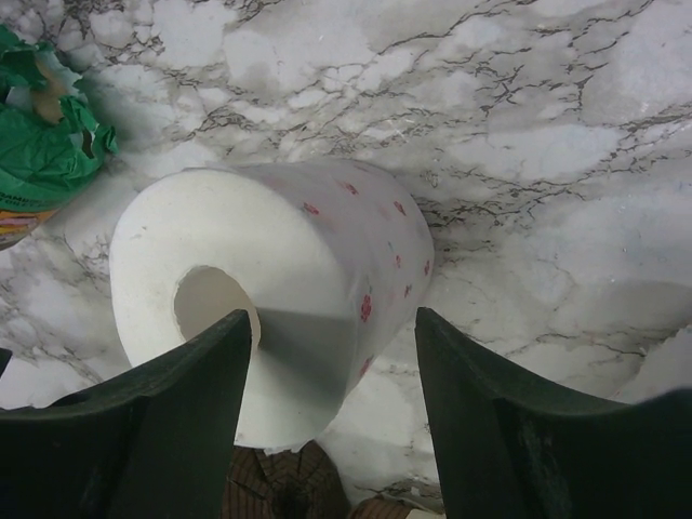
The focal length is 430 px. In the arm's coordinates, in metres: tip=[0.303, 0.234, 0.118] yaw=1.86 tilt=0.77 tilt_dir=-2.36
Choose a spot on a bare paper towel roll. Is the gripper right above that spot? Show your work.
Bare paper towel roll: at (318, 248)
Going straight down, the gripper lands at: (331, 317)
Gap right in the picture ≈ 0.003 m
Gap up in the picture ≈ 0.027 m
Picture right, in the arm's axes = (cos(yaw), sin(yaw)) = (cos(1.86), sin(1.86)) = (-0.285, 0.958)
Picture up, in the arm's axes = (-sin(yaw), cos(yaw)) = (-0.958, -0.285)
Move = gap right × picture right + gap up × picture up = 0.003 × (-0.285, 0.958) + 0.027 × (-0.958, -0.285) = (-0.027, -0.005) m
Target = tip + move = (0.303, 0.234) + (-0.027, -0.005) = (0.276, 0.229) m
Distance to move = √((-0.027)² + (-0.005)²) = 0.027 m
Lined up (within 0.02 m)? 0.027 ≥ 0.02, so no
